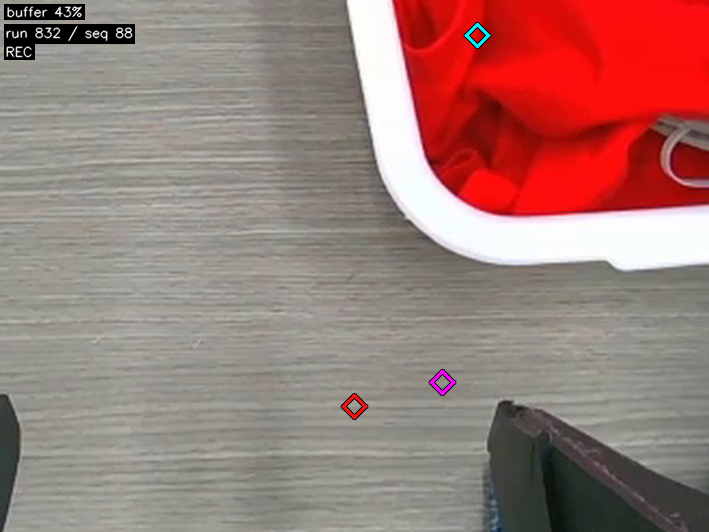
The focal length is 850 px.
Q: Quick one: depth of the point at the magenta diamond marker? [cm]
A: About 33.3 cm.
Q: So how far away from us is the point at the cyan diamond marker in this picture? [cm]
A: About 28.4 cm.
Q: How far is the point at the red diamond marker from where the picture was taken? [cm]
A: About 32.6 cm.
